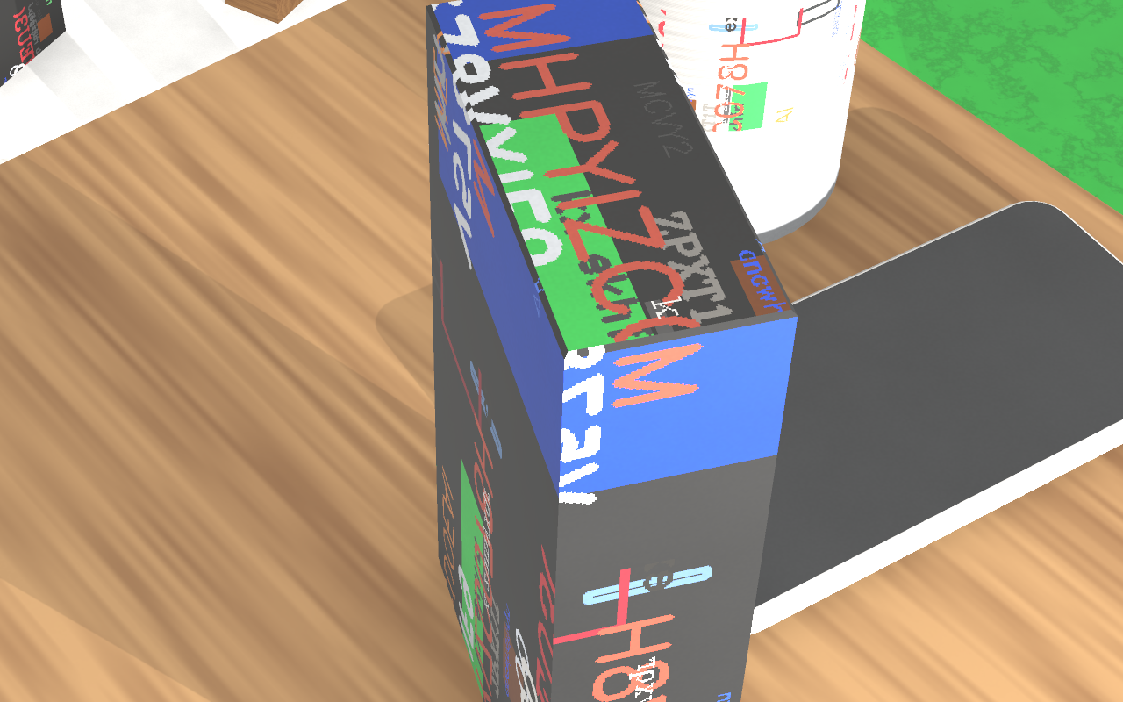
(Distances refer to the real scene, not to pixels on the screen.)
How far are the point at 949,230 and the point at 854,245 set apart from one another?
0.026 metres

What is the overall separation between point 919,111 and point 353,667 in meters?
0.234

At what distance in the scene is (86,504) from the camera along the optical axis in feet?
1.602

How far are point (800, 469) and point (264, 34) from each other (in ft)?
2.572

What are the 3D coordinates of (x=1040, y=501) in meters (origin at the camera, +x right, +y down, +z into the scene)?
(0.109, 0.034, 0.496)

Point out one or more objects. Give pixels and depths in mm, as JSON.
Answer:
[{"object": "phone", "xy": [939, 397], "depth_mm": 507}]

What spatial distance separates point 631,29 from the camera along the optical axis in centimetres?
36.7

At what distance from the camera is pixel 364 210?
55.8 centimetres

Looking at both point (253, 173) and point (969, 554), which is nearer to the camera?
point (969, 554)

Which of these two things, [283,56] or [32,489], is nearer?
[32,489]

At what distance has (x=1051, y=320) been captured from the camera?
52.5cm

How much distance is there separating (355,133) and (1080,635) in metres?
0.232

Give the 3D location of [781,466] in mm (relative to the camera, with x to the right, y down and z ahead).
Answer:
(50, 26, 490)

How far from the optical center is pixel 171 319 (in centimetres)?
52.9

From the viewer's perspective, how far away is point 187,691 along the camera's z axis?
454 mm

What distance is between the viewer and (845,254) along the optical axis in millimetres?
551

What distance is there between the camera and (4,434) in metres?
0.502
